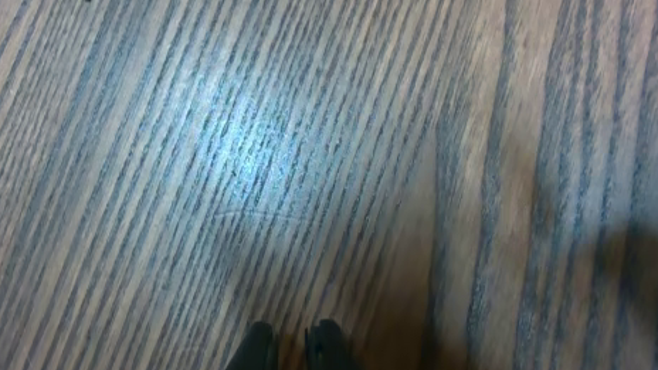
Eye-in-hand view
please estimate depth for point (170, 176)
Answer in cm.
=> 11.2 cm
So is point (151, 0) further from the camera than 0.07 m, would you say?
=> yes
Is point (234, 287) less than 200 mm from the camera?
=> yes
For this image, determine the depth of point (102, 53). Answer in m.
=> 0.115 m
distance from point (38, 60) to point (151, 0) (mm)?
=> 33 mm
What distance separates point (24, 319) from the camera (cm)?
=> 10.7 cm
